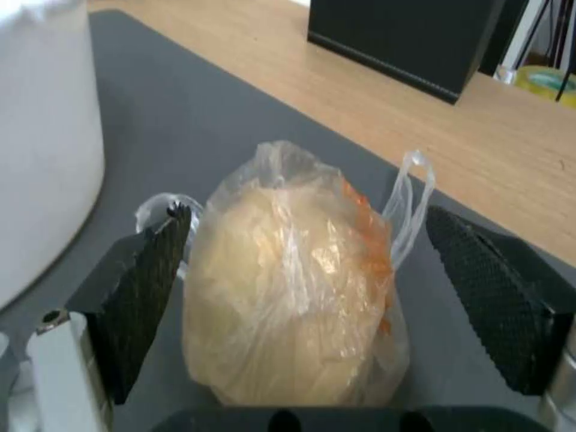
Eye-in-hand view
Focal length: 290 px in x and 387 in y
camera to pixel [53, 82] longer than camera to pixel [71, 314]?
yes
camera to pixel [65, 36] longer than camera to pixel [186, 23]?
no
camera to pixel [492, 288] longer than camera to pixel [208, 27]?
no
